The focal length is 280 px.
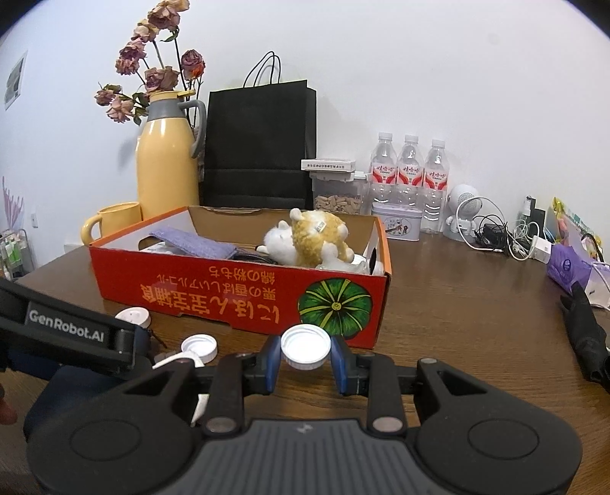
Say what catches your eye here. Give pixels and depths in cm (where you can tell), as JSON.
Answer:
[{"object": "white bottle cap", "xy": [305, 347], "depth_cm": 14.2}, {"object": "red cardboard box", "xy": [236, 301], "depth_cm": 23.7}, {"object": "black paper bag", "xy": [259, 149], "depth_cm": 56.9}, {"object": "purple bag", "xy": [568, 267]}]

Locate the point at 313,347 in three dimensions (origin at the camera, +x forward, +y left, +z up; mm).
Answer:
(141, -4, -37)

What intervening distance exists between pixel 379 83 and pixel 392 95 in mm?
41

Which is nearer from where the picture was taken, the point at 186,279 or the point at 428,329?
the point at 186,279

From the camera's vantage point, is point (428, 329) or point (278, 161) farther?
point (278, 161)

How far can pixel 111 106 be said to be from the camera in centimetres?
46.5

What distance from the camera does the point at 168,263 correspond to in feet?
0.773

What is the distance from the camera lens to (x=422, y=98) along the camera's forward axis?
0.536 metres

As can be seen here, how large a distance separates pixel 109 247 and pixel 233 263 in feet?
0.648

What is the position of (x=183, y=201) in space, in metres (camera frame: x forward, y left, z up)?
(0.532, 0.250, 0.149)

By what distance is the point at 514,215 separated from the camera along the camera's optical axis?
58.3cm

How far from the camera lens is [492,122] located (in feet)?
1.671

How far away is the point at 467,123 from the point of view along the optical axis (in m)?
0.531

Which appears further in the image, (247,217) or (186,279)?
(247,217)

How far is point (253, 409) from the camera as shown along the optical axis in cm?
17.1

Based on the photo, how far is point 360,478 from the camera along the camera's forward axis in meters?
0.040

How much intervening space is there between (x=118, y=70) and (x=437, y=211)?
88.2 cm

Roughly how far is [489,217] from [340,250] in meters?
0.520
